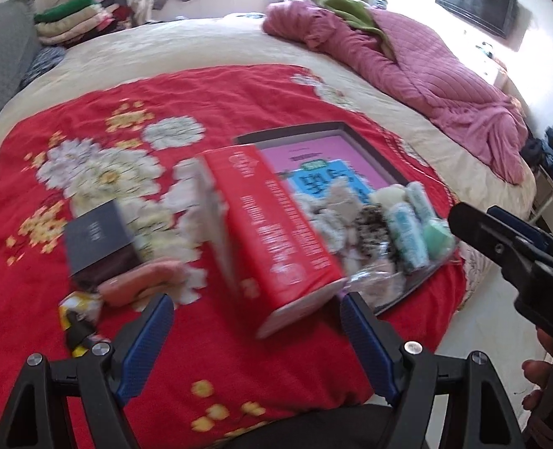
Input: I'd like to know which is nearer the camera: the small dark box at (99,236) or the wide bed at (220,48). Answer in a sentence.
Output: Depth-wise, of the small dark box at (99,236) and the wide bed at (220,48), the nearer is the small dark box.
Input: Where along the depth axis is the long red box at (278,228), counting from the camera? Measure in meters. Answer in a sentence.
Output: Looking through the camera, the long red box at (278,228) is about 0.211 m away.
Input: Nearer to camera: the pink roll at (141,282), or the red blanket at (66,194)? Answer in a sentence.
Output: Comparing the pink roll at (141,282) with the red blanket at (66,194), the nearer to the camera is the pink roll.
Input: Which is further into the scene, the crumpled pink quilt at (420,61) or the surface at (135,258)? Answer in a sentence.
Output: Between the crumpled pink quilt at (420,61) and the surface at (135,258), the greater distance from the camera belongs to the crumpled pink quilt at (420,61).
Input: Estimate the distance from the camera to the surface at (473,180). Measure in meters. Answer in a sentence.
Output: In camera coordinates, the surface at (473,180) has a depth of 0.486 m.
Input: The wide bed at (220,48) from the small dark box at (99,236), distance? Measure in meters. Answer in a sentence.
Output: A straight line from the wide bed at (220,48) to the small dark box at (99,236) would be 0.864 m long.
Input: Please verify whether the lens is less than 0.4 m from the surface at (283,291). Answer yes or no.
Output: yes
